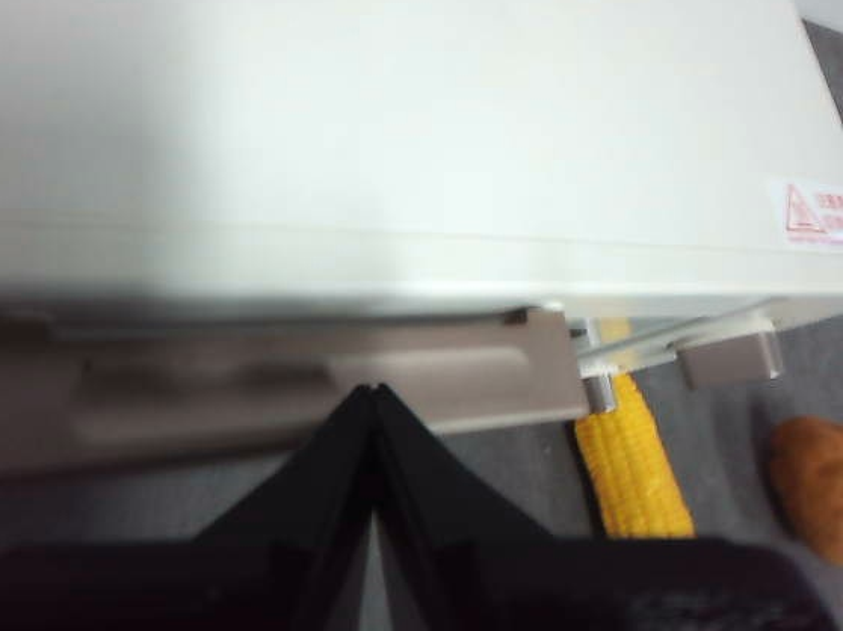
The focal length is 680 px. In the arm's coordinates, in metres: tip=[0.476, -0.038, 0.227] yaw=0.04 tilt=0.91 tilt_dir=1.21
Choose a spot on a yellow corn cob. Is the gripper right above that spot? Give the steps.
Yellow corn cob: at (630, 456)
Spot straight below the gripper: (160, 535)
Error right in the picture ~ 0.242 m
Error up in the picture ~ 0.045 m
Picture right, in the arm's axes = (cos(yaw), sin(yaw)) = (cos(0.04), sin(0.04)) = (0.999, 0.040)
Picture up, in the arm's axes = (-sin(yaw), cos(yaw)) = (-0.040, 0.999)
Move = error right * picture right + error up * picture up = 0.242 * (0.999, 0.040) + 0.045 * (-0.040, 0.999) = (0.240, 0.055) m
Target = tip + move = (0.476, -0.038) + (0.240, 0.055) = (0.716, 0.017) m
Length of the move = sqrt(0.240**2 + 0.055**2) = 0.246 m
Lined up (within 0.02 m)? 0.246 >= 0.02, so no
